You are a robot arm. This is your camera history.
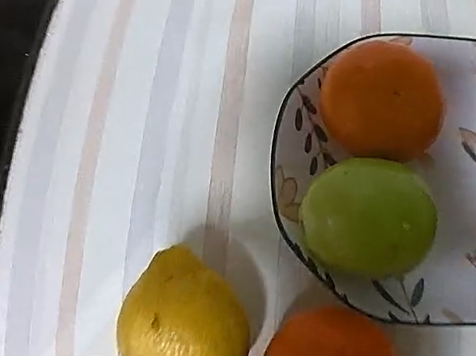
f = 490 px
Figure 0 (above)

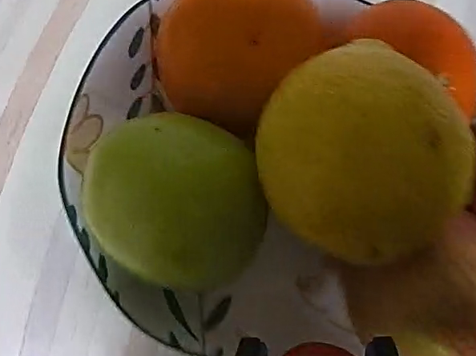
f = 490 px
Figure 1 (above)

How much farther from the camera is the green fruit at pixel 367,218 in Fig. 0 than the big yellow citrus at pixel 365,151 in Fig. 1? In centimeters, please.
8.7
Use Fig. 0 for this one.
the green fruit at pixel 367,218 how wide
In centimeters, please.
6.0
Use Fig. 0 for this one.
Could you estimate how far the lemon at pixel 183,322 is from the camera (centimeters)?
19.3
